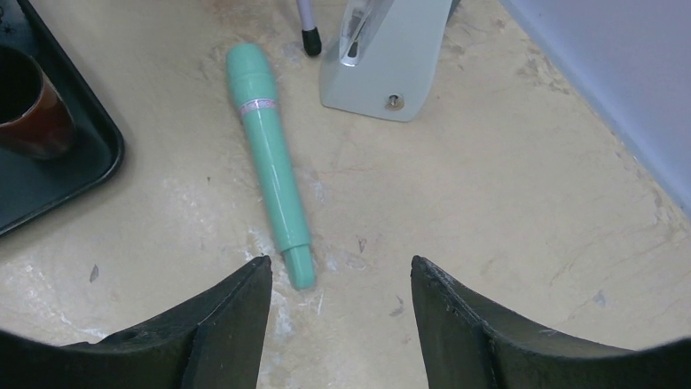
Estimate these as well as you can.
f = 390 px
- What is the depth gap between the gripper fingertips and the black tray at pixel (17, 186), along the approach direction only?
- 16.4 cm ahead.
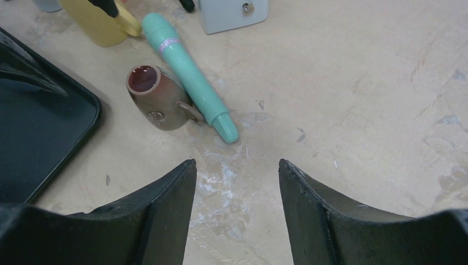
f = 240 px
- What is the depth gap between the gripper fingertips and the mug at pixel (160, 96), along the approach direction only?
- 14.0 cm ahead.
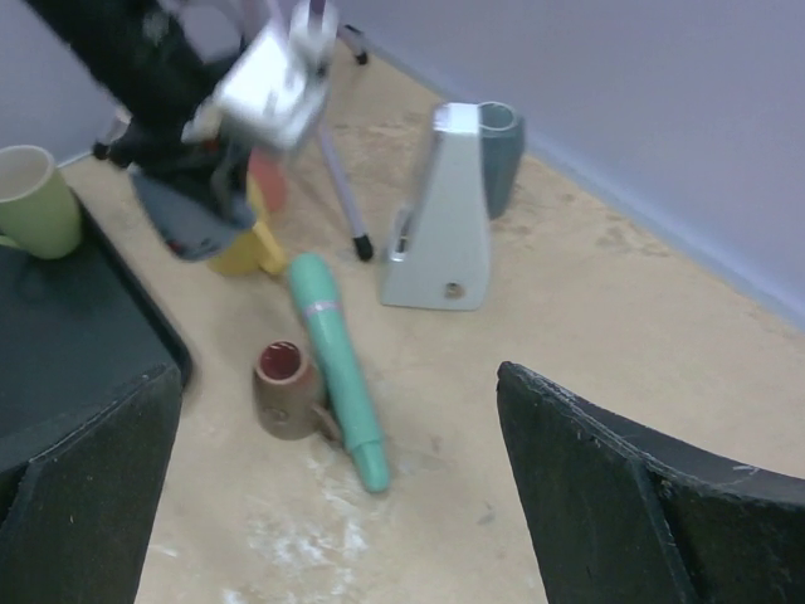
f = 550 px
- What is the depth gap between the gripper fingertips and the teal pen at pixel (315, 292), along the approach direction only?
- 28.5 cm ahead.
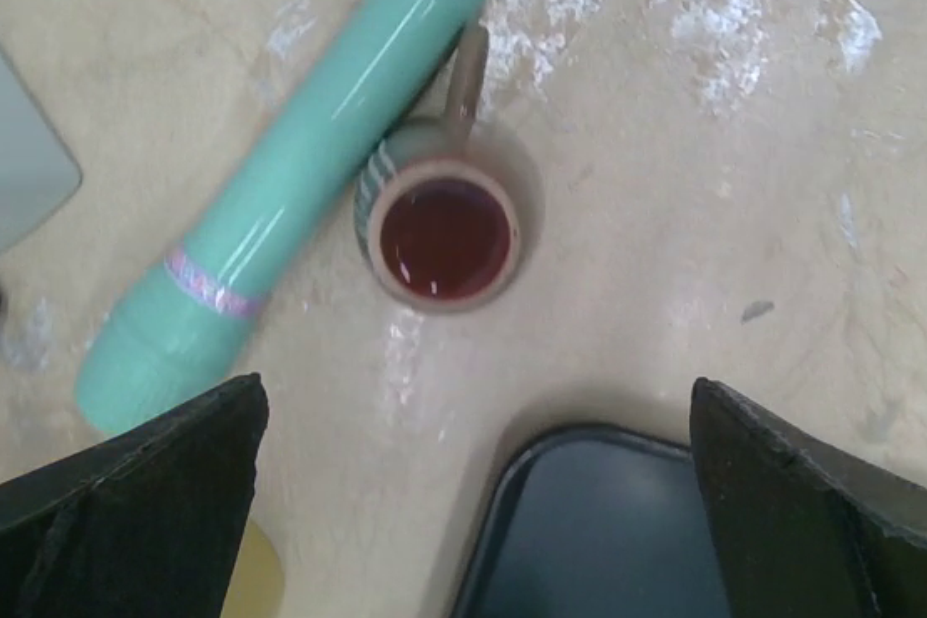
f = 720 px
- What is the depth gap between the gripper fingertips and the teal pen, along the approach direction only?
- 6.2 cm ahead.
